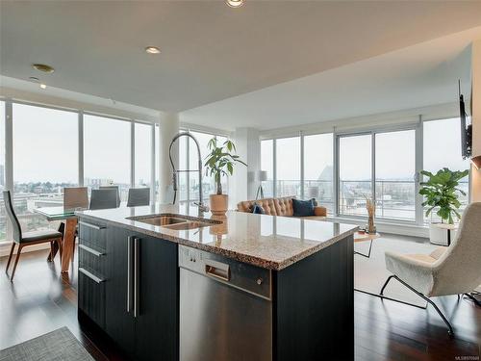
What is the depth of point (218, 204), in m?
2.125
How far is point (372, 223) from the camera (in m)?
3.896
